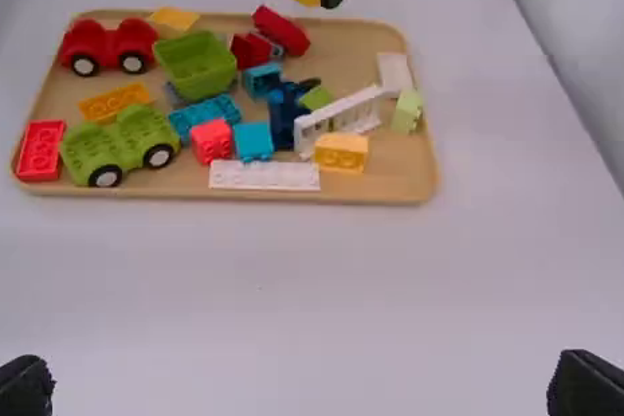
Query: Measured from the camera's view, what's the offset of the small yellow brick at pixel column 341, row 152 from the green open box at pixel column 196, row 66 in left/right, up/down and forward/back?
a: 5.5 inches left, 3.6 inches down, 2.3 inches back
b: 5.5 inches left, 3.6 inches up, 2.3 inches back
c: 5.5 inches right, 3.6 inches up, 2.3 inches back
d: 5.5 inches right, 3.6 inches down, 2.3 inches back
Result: d: 5.5 inches right, 3.6 inches down, 2.3 inches back
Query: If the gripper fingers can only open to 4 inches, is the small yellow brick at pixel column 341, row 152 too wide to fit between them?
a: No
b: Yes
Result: a: No
